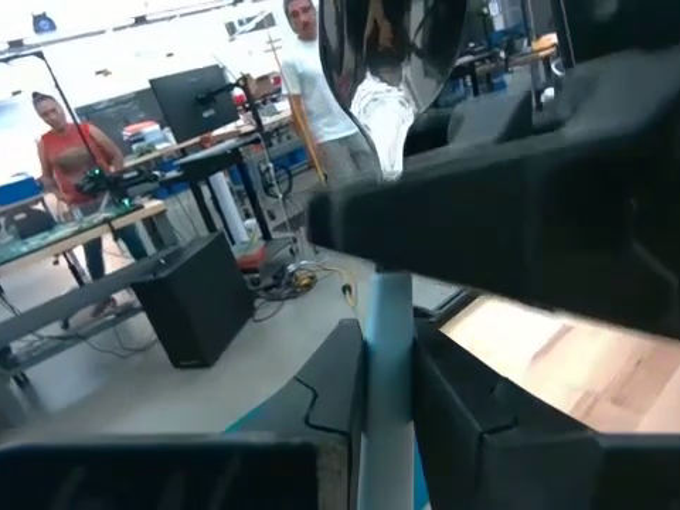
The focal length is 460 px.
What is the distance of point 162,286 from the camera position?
2369 mm

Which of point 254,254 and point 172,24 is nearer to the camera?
point 254,254

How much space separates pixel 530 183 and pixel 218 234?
284.2cm

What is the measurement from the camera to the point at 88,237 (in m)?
2.647

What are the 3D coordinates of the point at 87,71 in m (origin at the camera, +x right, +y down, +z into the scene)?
(-2.343, -1.698, 4.239)

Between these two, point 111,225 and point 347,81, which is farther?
point 111,225

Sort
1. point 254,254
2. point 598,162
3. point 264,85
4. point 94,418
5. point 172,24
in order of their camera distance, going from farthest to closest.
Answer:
point 172,24 → point 264,85 → point 254,254 → point 94,418 → point 598,162

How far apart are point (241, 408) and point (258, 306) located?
107.0cm

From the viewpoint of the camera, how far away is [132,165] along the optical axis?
10.649ft

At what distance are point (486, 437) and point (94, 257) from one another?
12.754 feet

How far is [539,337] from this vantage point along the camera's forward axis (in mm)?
557

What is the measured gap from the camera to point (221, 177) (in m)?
3.834

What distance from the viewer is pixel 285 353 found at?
2.425m

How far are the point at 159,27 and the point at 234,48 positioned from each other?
74.1 cm

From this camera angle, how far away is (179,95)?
3.060 m

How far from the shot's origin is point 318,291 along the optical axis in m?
3.023

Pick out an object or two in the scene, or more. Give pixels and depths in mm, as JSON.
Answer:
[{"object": "light-handled spoon", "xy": [384, 326], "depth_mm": 90}]

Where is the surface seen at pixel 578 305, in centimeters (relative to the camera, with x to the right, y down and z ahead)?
(4.5, 0.9, 8.5)
